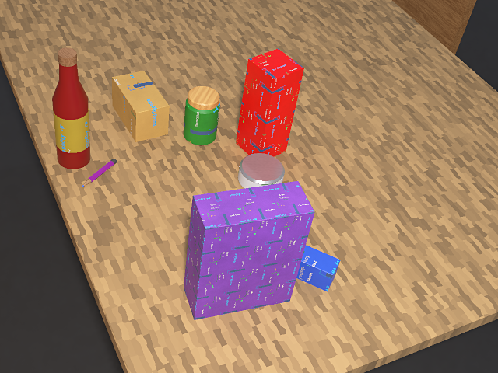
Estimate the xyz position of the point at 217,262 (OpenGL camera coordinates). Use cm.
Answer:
(-4.4, -10.7, -96.3)

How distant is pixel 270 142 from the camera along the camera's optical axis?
1.308 metres

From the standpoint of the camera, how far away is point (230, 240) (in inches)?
36.96

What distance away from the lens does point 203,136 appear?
132.2 centimetres

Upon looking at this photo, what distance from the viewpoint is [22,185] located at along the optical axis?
2.050m

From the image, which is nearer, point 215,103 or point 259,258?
point 259,258

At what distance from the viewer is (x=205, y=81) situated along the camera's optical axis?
150.4 centimetres

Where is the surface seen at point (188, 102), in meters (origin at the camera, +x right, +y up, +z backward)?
(-0.114, 0.159, -1.289)

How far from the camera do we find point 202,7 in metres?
1.735

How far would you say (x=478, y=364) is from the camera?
1795 millimetres

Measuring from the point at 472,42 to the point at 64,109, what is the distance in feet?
7.672

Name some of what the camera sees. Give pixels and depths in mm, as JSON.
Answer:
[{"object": "box", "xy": [268, 102], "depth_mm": 1229}]

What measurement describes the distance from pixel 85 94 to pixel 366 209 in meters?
0.548

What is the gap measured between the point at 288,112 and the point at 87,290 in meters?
0.833

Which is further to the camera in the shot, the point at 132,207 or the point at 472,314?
the point at 132,207

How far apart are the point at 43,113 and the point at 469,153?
2.884 ft

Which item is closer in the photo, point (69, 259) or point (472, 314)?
point (472, 314)

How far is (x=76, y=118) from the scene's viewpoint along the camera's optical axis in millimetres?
1175
